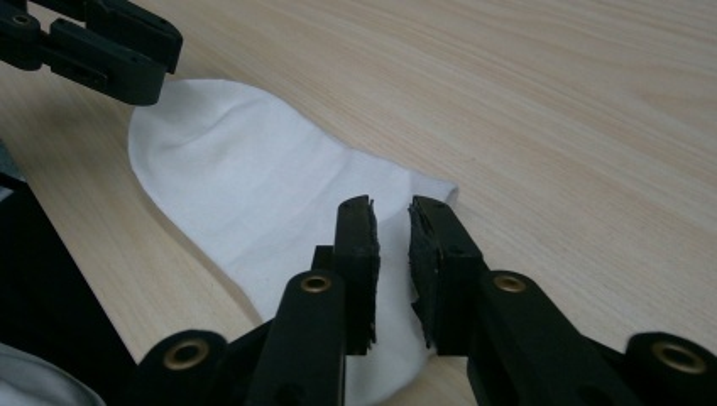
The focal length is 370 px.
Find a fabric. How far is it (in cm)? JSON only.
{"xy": [247, 175], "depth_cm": 18.6}
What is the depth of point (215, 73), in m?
0.232
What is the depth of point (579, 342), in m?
0.052
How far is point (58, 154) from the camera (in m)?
0.217
